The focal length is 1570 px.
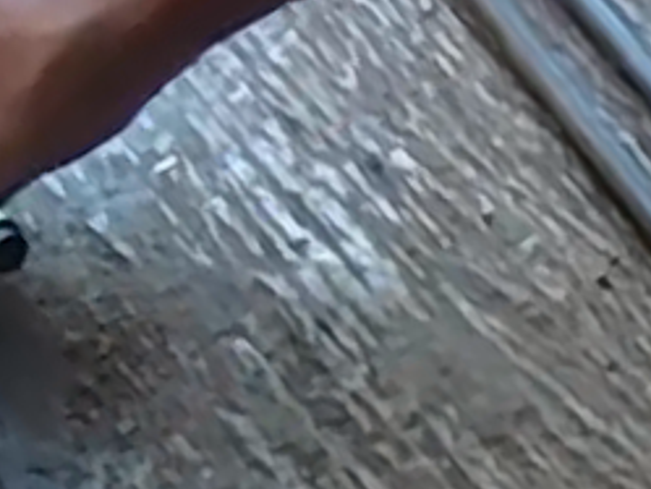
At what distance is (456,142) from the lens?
1.824 feet

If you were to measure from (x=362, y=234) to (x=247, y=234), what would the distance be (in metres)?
0.039

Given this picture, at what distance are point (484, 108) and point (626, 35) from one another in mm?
65

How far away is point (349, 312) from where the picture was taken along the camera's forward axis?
51.0 centimetres

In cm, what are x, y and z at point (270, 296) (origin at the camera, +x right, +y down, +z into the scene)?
(-1.8, 1.7, 51.3)

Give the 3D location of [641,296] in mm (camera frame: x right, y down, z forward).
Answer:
(103, 17, 514)

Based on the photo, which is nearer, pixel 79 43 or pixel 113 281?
pixel 79 43

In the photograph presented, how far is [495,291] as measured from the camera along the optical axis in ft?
1.691

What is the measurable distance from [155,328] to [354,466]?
0.081 metres

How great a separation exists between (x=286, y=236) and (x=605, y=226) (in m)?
0.107

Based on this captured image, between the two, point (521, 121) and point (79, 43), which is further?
point (521, 121)

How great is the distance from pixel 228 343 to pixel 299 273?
37 millimetres

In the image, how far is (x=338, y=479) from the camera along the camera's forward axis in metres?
0.471

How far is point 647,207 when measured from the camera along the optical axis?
53.4 cm

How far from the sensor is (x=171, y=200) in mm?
539

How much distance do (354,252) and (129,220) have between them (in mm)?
77

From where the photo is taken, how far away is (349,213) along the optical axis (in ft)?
1.759

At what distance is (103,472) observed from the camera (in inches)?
18.57

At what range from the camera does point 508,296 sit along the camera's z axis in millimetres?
514

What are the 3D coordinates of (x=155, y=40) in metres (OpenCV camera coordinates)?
(-0.049, -0.058, 0.448)
